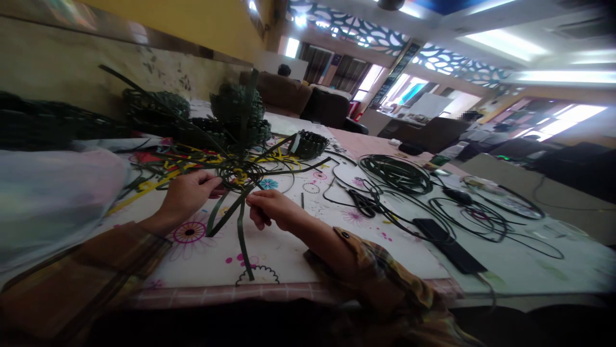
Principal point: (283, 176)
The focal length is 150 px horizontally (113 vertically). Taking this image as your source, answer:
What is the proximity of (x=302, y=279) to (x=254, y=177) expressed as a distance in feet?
0.838

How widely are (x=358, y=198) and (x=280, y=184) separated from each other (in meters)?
0.244

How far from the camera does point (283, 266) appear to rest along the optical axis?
261 millimetres

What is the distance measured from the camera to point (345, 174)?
584mm

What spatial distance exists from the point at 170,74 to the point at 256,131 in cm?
62.7

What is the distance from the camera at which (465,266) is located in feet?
1.134

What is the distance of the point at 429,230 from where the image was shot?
0.416 metres

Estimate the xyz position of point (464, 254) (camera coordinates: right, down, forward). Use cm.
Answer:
(45.0, 25.7, 37.3)

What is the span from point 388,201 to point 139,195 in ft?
2.252

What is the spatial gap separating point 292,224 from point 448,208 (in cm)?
68.5

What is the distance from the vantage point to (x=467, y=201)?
2.054 ft

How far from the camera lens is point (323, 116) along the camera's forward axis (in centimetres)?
161.0

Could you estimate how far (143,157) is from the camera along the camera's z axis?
419mm

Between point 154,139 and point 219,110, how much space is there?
0.740ft

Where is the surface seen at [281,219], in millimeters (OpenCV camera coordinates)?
(-6, 90, 239)

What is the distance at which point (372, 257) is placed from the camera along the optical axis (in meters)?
0.222

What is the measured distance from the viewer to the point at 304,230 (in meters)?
0.235

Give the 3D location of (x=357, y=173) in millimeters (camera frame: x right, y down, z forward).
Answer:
(301, -19, 623)

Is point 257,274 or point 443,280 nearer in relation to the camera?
point 257,274
